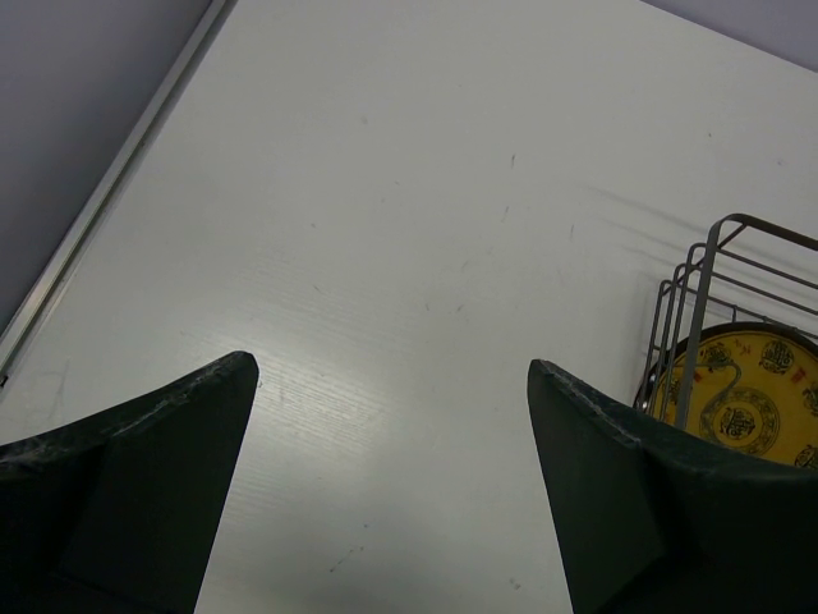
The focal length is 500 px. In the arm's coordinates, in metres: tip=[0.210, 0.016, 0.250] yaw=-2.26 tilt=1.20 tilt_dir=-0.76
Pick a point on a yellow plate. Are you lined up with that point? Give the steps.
Yellow plate: pixel (764, 416)
Where the gripper would land if lowered vertically: (345, 432)
Error right in the picture ≈ 0.279 m
Error up in the picture ≈ 0.009 m
Picture right, in the arm's axes = (cos(yaw), sin(yaw)) = (cos(-2.26), sin(-2.26)) = (-0.636, -0.772)
Picture up, in the arm's axes = (-sin(yaw), cos(yaw)) = (0.772, -0.636)
Move = error right × picture right + error up × picture up = 0.279 × (-0.636, -0.772) + 0.009 × (0.772, -0.636) = (-0.170, -0.221) m
New position = tip + move = (0.210, 0.016) + (-0.170, -0.221) = (0.040, -0.205) m
Distance to move = √((-0.170)² + (-0.221)²) = 0.279 m
Lined up (within 0.02 m)? 0.279 ≥ 0.02, so no
